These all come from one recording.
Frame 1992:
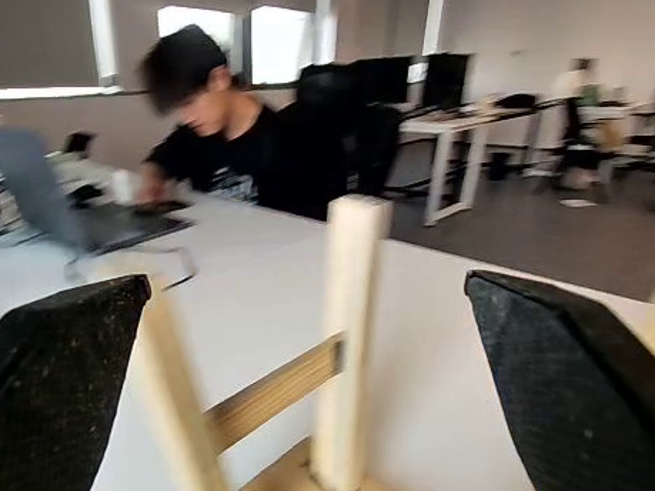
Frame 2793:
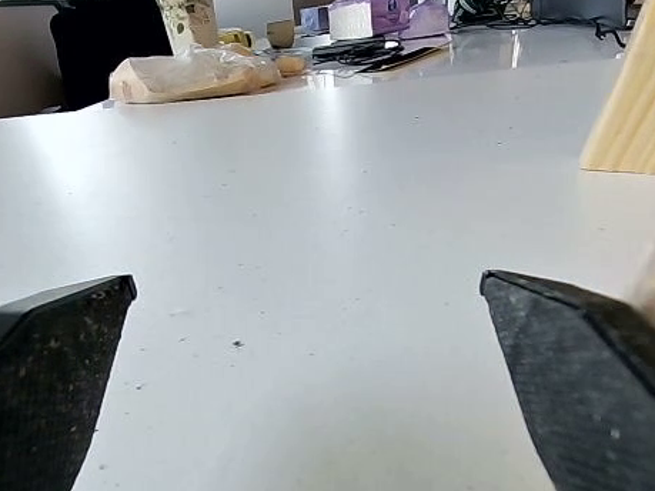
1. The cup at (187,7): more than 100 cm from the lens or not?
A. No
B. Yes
A
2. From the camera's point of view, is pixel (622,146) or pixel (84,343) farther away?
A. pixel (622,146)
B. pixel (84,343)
A
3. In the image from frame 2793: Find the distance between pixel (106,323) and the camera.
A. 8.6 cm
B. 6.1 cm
A
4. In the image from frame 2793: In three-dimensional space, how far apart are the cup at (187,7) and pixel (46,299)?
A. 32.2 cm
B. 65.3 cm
B
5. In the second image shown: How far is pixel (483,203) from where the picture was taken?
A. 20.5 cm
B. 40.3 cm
A
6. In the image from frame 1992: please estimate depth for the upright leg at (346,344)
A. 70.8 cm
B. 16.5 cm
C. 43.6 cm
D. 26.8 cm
D
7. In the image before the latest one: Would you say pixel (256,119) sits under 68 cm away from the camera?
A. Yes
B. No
B
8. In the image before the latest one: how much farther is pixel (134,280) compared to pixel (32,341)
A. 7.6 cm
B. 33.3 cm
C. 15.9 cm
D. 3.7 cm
D
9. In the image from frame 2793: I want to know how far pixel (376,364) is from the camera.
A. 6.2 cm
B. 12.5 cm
B
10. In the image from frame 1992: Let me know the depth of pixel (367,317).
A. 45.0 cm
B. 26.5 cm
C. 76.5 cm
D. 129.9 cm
B
